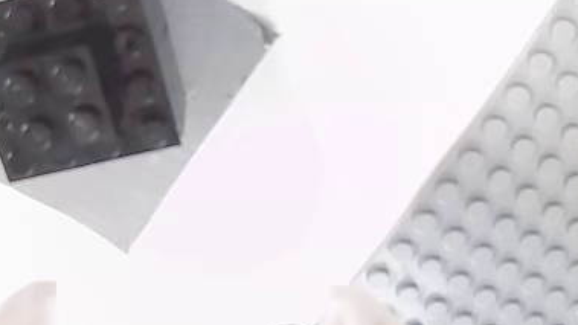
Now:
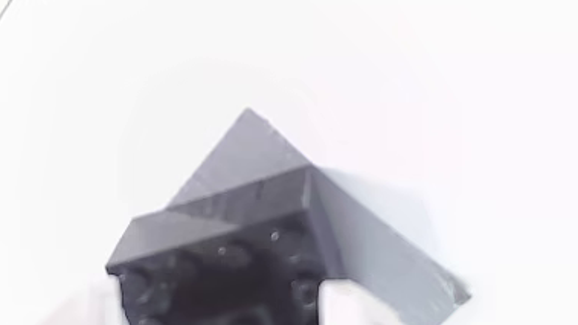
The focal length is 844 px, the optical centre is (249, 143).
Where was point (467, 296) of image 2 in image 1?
[274, 35]
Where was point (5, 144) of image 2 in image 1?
out of view
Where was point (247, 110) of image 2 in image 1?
out of view
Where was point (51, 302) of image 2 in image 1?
out of view
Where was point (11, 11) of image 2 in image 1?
out of view
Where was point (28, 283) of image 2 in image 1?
out of view
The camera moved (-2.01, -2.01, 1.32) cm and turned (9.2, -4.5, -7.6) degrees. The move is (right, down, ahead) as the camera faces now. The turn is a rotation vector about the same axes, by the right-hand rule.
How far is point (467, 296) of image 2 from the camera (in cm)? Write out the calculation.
In image 1: (274, 35)
Lens distortion: too large to triangulate
Depth ≈ 14.0 cm
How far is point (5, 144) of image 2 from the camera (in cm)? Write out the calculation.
In image 1: out of view, so can't triangulate
Depth ≈ 14.0 cm
